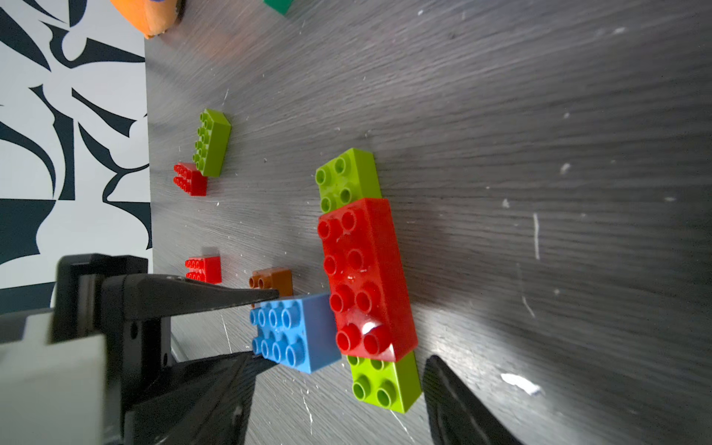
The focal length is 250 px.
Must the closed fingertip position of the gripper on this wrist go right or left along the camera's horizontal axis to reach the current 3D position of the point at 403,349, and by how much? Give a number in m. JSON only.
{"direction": "right", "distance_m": 0.026}

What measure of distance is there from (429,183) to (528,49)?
6.0cm

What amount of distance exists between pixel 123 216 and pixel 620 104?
858 millimetres

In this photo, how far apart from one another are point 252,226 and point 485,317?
0.220 meters

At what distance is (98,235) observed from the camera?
24.07 inches

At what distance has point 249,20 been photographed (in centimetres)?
24.4

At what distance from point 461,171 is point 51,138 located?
822mm

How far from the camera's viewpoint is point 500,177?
10.5 centimetres

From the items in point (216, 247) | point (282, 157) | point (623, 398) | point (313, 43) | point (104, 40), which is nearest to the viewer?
point (623, 398)

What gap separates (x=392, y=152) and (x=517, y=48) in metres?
0.065

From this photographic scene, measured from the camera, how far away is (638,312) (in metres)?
0.081

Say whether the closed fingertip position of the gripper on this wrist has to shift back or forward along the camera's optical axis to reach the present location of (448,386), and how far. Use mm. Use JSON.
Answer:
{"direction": "back", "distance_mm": 21}

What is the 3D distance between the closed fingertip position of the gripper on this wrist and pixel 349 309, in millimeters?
25

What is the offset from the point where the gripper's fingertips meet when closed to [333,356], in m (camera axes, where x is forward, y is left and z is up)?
(0.033, 0.005, -0.013)

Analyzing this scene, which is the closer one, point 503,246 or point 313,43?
point 503,246

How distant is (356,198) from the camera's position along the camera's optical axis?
0.129 meters

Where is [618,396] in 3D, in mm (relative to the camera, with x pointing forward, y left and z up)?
(84, -94, -55)

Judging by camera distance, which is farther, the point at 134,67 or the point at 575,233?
the point at 134,67

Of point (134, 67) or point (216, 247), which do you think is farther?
point (134, 67)

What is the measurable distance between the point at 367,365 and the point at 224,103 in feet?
1.001

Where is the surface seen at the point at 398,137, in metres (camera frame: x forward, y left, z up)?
(0.138, -0.030, 0.045)

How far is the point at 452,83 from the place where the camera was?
0.383ft

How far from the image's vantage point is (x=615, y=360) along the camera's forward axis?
0.085 metres

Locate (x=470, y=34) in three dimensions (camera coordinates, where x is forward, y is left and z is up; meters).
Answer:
(0.111, -0.057, 0.079)

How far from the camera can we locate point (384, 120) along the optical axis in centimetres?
14.3

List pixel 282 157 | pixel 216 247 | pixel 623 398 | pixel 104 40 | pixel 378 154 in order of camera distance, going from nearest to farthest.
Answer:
pixel 623 398 → pixel 378 154 → pixel 282 157 → pixel 216 247 → pixel 104 40

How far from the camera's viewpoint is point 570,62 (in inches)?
3.51
